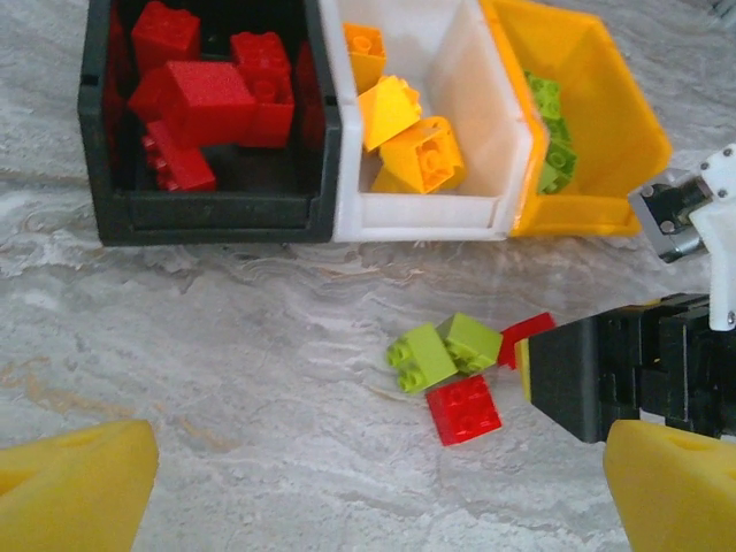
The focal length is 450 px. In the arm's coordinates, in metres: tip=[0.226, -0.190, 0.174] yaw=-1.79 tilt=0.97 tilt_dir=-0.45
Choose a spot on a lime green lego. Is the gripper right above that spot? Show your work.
Lime green lego: pixel (422, 362)
Going straight down, the gripper lands at: (281, 487)
Offset right in the picture ≈ 0.066 m
Offset up in the picture ≈ 0.062 m
Picture right, in the arm's axes = (cos(yaw), sin(yaw)) = (cos(-1.79), sin(-1.79)) = (-0.217, -0.976)
Picture up, in the arm's axes = (-sin(yaw), cos(yaw)) = (0.976, -0.217)
Move = offset right × picture right + offset up × picture up = 0.066 × (-0.217, -0.976) + 0.062 × (0.976, -0.217) = (0.046, -0.078) m
Target = tip + move = (0.226, -0.190) + (0.046, -0.078) = (0.272, -0.268) m
Length of the move = √(0.046² + (-0.078)²) = 0.091 m
Lined up (within 0.02 m)? 0.091 ≥ 0.02, so no
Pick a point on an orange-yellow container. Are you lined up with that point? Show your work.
Orange-yellow container: pixel (566, 46)
Going straight down, the gripper lands at: (281, 487)
Offset right in the picture ≈ 0.198 m
Offset up in the picture ≈ 0.339 m
Picture right, in the arm's axes = (cos(yaw), sin(yaw)) = (cos(-1.79), sin(-1.79)) = (-0.217, -0.976)
Picture up, in the arm's axes = (-sin(yaw), cos(yaw)) = (0.976, -0.217)
Move = offset right × picture right + offset up × picture up = 0.198 × (-0.217, -0.976) + 0.339 × (0.976, -0.217) = (0.288, -0.267) m
Target = tip + move = (0.226, -0.190) + (0.288, -0.267) = (0.514, -0.457) m
Length of the move = √(0.288² + (-0.267)²) = 0.393 m
Lined up (within 0.02 m)? 0.393 ≥ 0.02, so no
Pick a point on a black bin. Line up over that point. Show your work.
Black bin: pixel (274, 196)
Going straight down, the gripper lands at: (281, 487)
Offset right in the picture ≈ -0.023 m
Offset up in the picture ≈ 0.141 m
Picture right, in the arm's axes = (cos(yaw), sin(yaw)) = (cos(-1.79), sin(-1.79)) = (-0.217, -0.976)
Picture up, in the arm's axes = (-sin(yaw), cos(yaw)) = (0.976, -0.217)
Move = offset right × picture right + offset up × picture up = -0.023 × (-0.217, -0.976) + 0.141 × (0.976, -0.217) = (0.143, -0.008) m
Target = tip + move = (0.226, -0.190) + (0.143, -0.008) = (0.369, -0.198) m
Length of the move = √(0.143² + (-0.008)²) = 0.143 m
Already lined up (within 0.02 m)? 0.143 ≥ 0.02, so no
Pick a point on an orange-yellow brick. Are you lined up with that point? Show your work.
Orange-yellow brick: pixel (389, 106)
Going straight down, the gripper lands at: (281, 487)
Offset right in the picture ≈ 0.037 m
Offset up in the picture ≈ 0.211 m
Picture right, in the arm's axes = (cos(yaw), sin(yaw)) = (cos(-1.79), sin(-1.79)) = (-0.217, -0.976)
Picture up, in the arm's axes = (-sin(yaw), cos(yaw)) = (0.976, -0.217)
Move = offset right × picture right + offset up × picture up = 0.037 × (-0.217, -0.976) + 0.211 × (0.976, -0.217) = (0.198, -0.082) m
Target = tip + move = (0.226, -0.190) + (0.198, -0.082) = (0.424, -0.272) m
Length of the move = √(0.198² + (-0.082)²) = 0.214 m
Lined up (within 0.02 m)? 0.214 ≥ 0.02, so no
